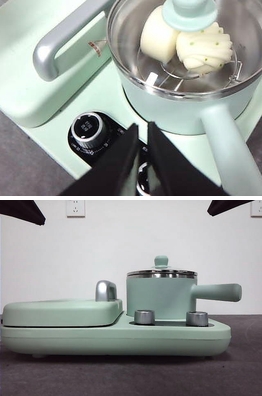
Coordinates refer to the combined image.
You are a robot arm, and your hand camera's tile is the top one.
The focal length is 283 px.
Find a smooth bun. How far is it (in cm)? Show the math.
Location: (159, 35)
Opposite edges: (143, 29), (176, 38)
Apparent size = √((176 − 143)² + (38 − 29)²) = 34 px
Physical size ≈ 3.7 cm
Depth = focal length × physical size ÷ apparent size = 283 × 3.7 ÷ 34 = 30.8 cm
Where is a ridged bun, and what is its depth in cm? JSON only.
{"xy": [205, 50], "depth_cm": 27.1}
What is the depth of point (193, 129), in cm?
28.4
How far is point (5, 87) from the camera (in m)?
0.314
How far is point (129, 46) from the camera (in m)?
0.293
